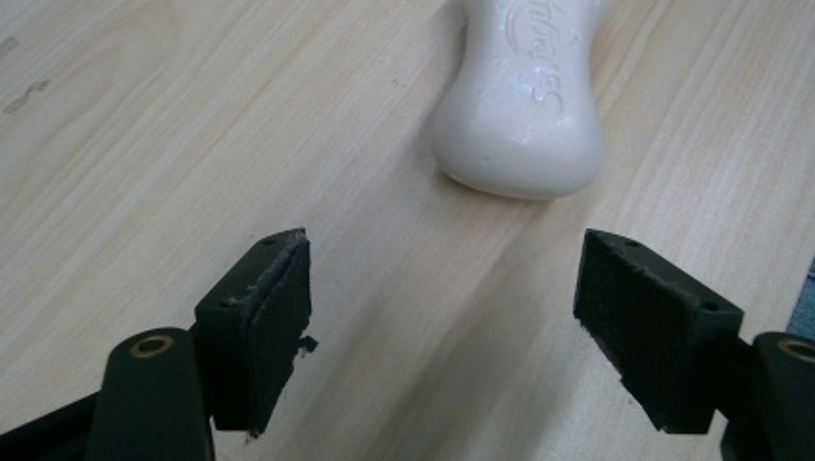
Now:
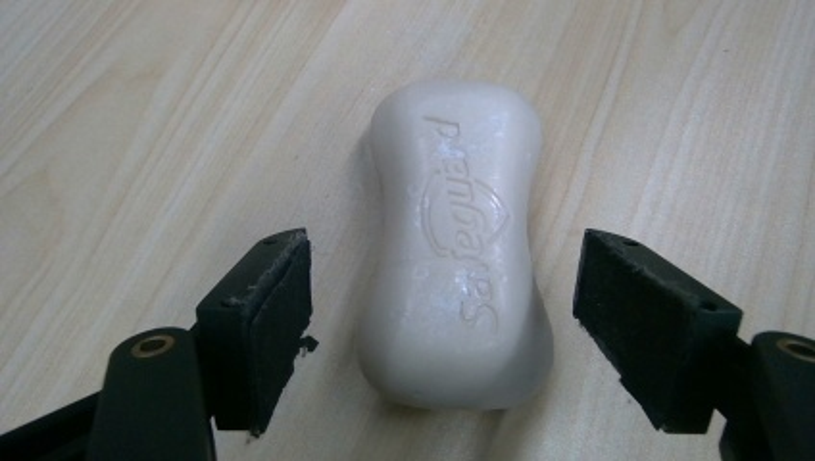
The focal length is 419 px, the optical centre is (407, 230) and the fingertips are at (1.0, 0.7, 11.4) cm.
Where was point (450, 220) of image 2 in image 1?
[530, 30]
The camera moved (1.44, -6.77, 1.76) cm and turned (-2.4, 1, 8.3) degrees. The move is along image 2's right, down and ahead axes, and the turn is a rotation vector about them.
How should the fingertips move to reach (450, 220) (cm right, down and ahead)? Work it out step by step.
In image 1: (530, 30)
Lens distortion: small
With the camera's turn undone = (530, 30) rotated by (2.4, -1, -8.3) degrees = (493, -7)
Parallax in y = -7 − 220 = -227 px
Pixels from centre = -7 − 230 = -237 px
Depth = (focal length × move down − pixels from centre × move ahead) ÷ parallax = (419 × (-6.77) − (-237) × 1.76) ÷ (-227) = (-2836.63 − (-417.12)) ÷ (-227) = -2419.51 ÷ (-227) = 10.7 cm
Right of the camera = (x − centre x) × depth ÷ focal length = (450 − 407) × 10.7 ÷ 419 = 1.1 cm
Down from the camera = (y − centre y) × depth ÷ focal length = (220 − 230) × 10.7 ÷ 419 = -0.3 cm
From the fingertips = (right, down, depth) − fingertips = (1.1, -0.3, 10.7) − (1.0, 0.7, 11.4) = (0.1, -1.0, -0.7) cm
Between the fingers? maybe
